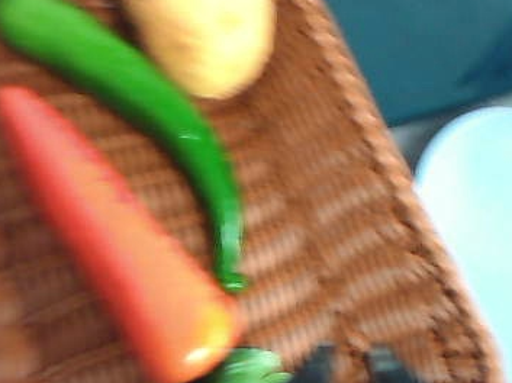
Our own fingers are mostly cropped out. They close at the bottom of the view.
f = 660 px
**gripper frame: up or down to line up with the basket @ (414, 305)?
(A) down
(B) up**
A

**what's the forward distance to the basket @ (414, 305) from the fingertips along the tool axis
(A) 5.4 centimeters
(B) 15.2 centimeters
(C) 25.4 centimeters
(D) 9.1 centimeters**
B

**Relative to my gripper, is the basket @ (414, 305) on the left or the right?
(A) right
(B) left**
A

